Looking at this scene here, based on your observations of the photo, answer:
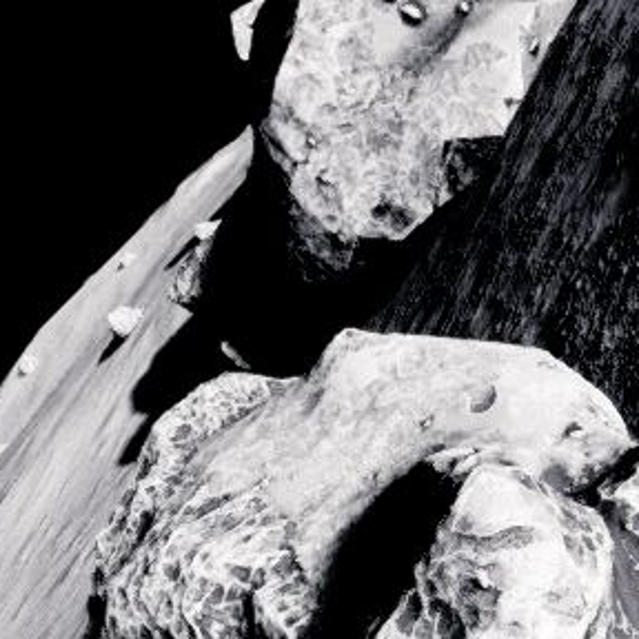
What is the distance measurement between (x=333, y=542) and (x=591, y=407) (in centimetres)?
177

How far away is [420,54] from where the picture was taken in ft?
46.1

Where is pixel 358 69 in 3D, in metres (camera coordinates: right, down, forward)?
(0.85, -5.24, 14.46)

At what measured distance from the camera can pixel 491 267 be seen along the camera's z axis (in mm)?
10927

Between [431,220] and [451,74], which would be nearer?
[451,74]

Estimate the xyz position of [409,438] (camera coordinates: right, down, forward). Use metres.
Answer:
(0.62, 0.77, 4.76)

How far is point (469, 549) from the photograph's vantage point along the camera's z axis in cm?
253

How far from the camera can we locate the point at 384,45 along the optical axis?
14.2 meters

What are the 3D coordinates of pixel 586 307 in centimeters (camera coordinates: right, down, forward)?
(279, -13, 703)

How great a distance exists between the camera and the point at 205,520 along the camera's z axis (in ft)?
16.7

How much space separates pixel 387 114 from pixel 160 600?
11691 mm

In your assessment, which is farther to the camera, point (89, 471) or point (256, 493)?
point (89, 471)

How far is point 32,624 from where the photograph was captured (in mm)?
30809

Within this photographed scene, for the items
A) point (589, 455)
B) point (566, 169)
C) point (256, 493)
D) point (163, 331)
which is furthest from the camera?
point (163, 331)

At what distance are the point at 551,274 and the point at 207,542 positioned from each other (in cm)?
545

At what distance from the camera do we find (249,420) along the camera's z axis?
6762 millimetres

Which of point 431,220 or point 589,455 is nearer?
point 589,455

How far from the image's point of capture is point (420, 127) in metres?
14.0

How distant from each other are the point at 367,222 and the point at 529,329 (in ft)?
24.2

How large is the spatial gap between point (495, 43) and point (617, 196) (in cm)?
655

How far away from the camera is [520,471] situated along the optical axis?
9.16ft

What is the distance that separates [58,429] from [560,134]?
1699 inches

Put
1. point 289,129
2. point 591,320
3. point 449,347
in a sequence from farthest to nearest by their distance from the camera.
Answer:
point 289,129
point 591,320
point 449,347
